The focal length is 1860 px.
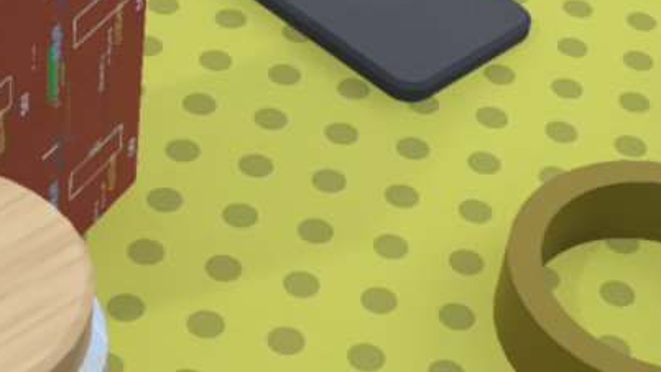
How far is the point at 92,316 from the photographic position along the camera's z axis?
1.312ft

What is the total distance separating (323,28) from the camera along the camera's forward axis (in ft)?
2.039

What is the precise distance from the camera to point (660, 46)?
650mm

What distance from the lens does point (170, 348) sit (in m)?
0.520

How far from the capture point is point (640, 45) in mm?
649

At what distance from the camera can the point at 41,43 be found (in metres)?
0.475

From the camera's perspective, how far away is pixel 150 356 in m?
0.517

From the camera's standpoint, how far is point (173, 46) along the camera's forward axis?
618 mm
